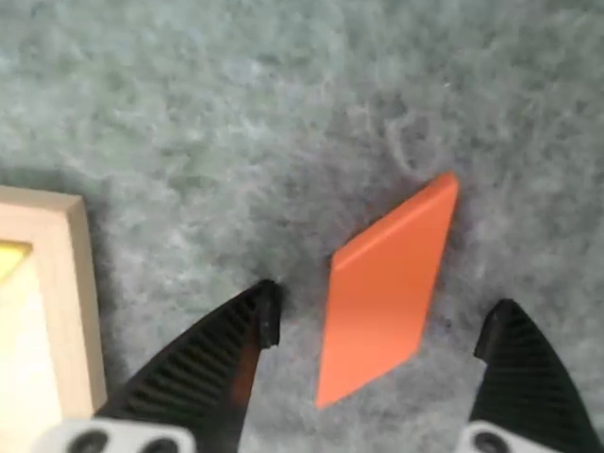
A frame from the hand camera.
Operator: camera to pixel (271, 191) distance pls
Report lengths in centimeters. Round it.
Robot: 10cm
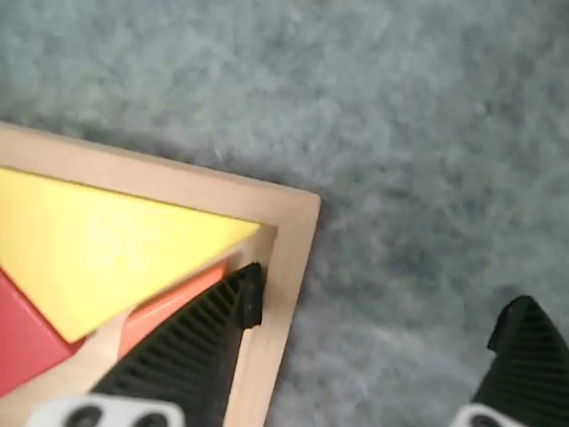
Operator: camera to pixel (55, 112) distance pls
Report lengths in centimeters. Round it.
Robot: 11cm
